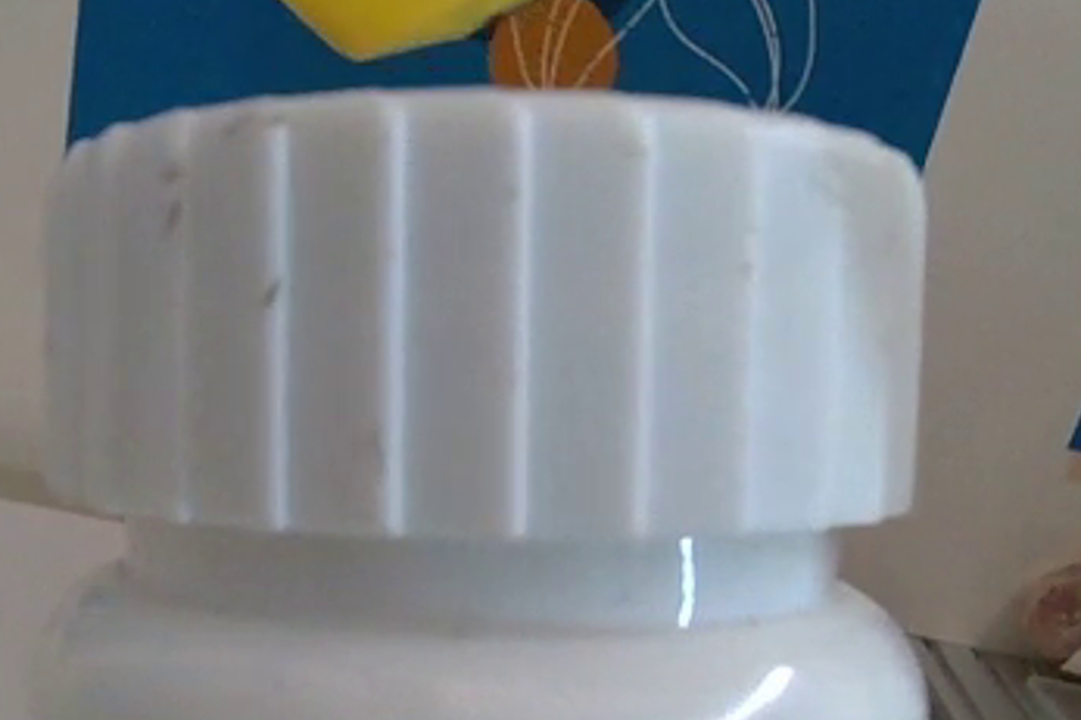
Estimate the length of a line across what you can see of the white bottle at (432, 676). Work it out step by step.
Real size ≈ 4.0 cm
Endpoints: (42, 676), (914, 676)
Size in the image = 914 - 42 = 872 px
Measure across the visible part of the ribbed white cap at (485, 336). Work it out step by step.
Real size ≈ 1.5 cm
Endpoints: (485, 91), (485, 537)
Size in the image = 537 - 91 = 446 px
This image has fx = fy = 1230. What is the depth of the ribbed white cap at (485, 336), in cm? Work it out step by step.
Depth = focal length × real size / size in the image = 1230 × 1.5 / 446 = 4.1 cm
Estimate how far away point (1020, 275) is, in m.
0.610
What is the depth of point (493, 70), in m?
0.587
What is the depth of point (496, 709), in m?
0.045
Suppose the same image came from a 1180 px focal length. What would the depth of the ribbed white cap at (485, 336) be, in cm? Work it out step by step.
Depth = focal length × real size / size in the image = 1180 × 1.5 / 446 = 4.0 cm
